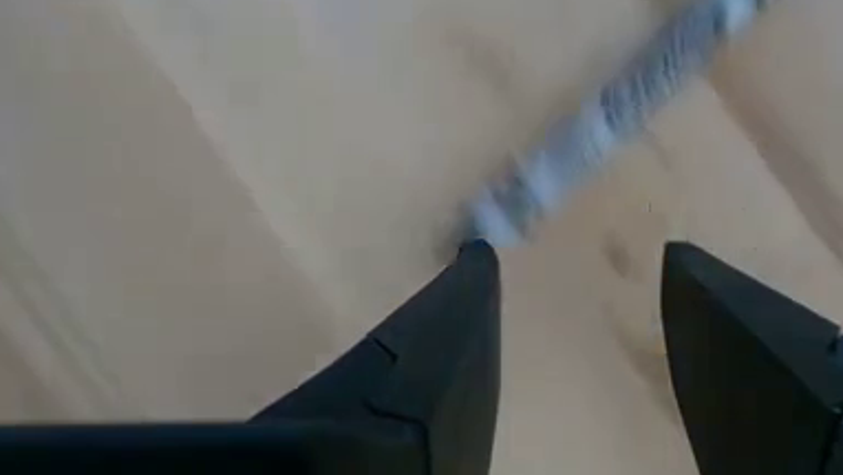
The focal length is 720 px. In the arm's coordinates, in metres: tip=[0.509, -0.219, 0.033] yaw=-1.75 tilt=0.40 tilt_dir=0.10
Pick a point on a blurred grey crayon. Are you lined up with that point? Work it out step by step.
Blurred grey crayon: pixel (638, 113)
Spot straight below the gripper: (597, 250)
Gap right in the image ≈ 0.008 m
Gap up in the image ≈ 0.027 m
Image right, in the arm's axes = (cos(yaw), sin(yaw)) = (cos(-1.75), sin(-1.75)) = (-0.178, -0.984)
Image up, in the arm's axes = (-sin(yaw), cos(yaw)) = (0.984, -0.178)
Move = gap right · image right + gap up · image up = 0.008 · (-0.178, -0.984) + 0.027 · (0.984, -0.178) = (0.025, -0.013) m
Goal = tip + move = (0.509, -0.219) + (0.025, -0.013) = (0.534, -0.232) m
Length of the move = √(0.025² + (-0.013)²) = 0.028 m
Lined up (within 0.02 m)? 0.028 ≥ 0.02, so no
